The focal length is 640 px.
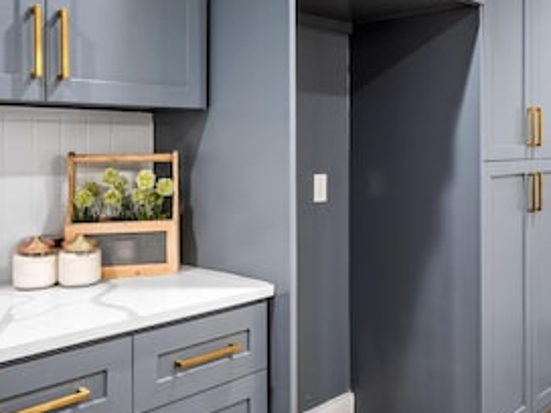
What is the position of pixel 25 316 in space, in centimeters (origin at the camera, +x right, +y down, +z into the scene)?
(-56, 25, 164)

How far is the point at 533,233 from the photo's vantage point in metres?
2.70

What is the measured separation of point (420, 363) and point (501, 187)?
80 centimetres

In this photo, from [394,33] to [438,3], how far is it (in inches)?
13.1

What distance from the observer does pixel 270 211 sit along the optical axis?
1860 millimetres

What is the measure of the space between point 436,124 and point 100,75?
1283 mm

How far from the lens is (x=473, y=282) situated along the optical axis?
7.96ft

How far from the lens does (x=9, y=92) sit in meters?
1.70

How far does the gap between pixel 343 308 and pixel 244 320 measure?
3.96ft

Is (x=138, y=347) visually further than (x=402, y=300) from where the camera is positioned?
No

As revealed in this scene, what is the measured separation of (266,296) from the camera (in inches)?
71.6

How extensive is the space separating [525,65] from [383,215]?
89 centimetres

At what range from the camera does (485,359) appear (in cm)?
244

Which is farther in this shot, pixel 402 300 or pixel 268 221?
pixel 402 300

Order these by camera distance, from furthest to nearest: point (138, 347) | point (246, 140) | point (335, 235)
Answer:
1. point (335, 235)
2. point (246, 140)
3. point (138, 347)

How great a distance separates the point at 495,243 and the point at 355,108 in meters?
0.86

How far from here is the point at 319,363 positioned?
9.36ft

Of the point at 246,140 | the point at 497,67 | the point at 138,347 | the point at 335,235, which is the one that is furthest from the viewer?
the point at 335,235

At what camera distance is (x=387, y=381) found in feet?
9.19

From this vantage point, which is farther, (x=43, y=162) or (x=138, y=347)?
(x=43, y=162)

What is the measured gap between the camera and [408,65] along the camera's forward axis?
258 cm

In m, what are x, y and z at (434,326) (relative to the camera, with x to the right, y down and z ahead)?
(0.65, 0.49, 2.58)

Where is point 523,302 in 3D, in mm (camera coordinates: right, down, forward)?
(1076, 420, 2671)
